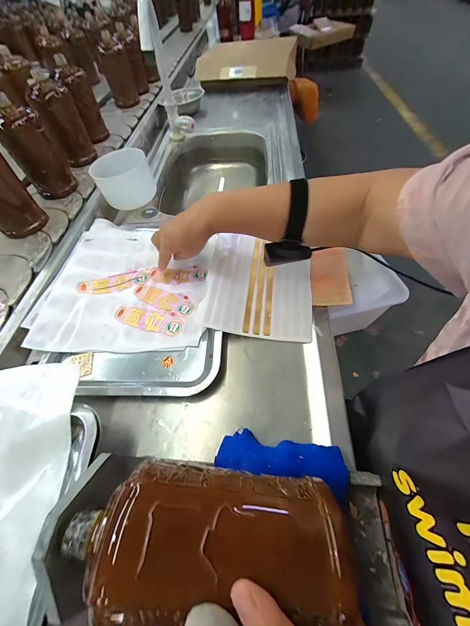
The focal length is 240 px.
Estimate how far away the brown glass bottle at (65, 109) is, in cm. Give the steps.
Endpoints: (32, 66), (94, 160)
Physical span ≈ 29.2 cm
Span in the image = sqrt((94 - 32)^2 + (160 - 66)^2) = 113 px
Distance = focal length * physical span / span in the image = 240 * 29.2 / 113 = 62.0 cm
